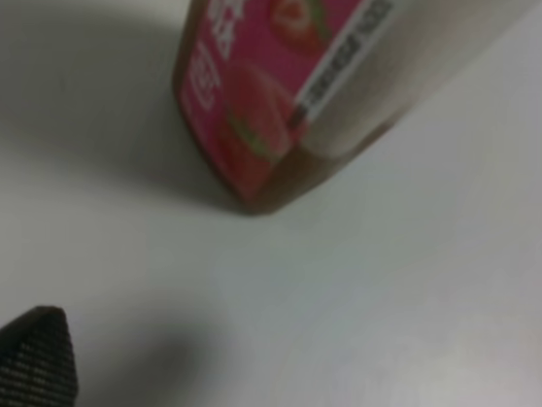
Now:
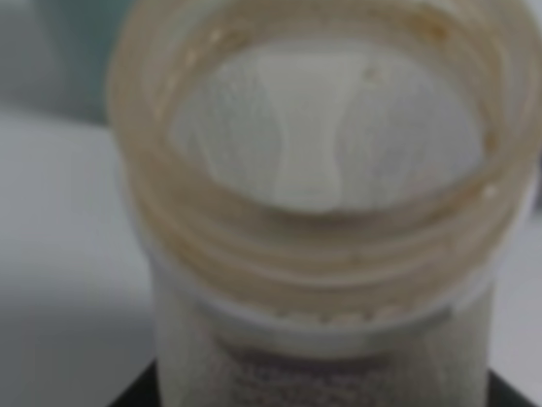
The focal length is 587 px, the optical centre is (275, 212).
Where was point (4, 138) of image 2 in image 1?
out of view
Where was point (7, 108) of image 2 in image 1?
out of view
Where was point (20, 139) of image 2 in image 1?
out of view
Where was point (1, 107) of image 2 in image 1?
out of view
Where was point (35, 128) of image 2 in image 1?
out of view
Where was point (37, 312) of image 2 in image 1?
out of view
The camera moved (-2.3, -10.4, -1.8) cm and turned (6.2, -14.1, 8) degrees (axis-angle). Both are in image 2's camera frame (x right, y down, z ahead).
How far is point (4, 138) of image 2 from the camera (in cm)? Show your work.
Same point in image 1: out of view, so can't triangulate
Depth by eye ≈ 19.8 cm
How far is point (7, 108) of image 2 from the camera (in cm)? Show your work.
Same point in image 1: out of view, so can't triangulate
Depth by eye ≈ 20.4 cm
